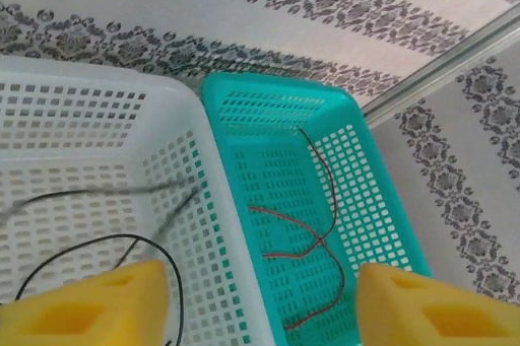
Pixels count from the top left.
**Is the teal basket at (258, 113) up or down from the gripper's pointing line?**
Down.

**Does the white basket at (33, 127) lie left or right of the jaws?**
Left.

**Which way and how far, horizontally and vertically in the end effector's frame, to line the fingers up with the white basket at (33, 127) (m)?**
Left by 0.20 metres; down by 0.07 metres.

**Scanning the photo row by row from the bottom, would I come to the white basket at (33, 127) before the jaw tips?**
No.

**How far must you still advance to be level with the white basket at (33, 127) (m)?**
Approximately 0.24 metres.

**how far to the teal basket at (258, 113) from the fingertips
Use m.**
Approximately 0.42 metres.

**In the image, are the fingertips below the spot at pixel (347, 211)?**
Yes.

